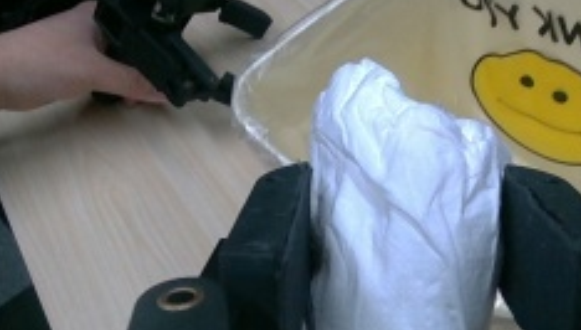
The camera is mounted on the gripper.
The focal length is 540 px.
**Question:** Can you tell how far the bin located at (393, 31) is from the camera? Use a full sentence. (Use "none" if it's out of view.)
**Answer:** In camera coordinates, the bin located at (393, 31) has a depth of 27.4 centimetres.

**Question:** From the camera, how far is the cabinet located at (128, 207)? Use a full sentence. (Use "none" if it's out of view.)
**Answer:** none

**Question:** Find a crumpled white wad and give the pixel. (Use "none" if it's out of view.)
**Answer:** (398, 234)

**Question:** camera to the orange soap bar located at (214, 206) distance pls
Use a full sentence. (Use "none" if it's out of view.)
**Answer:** none

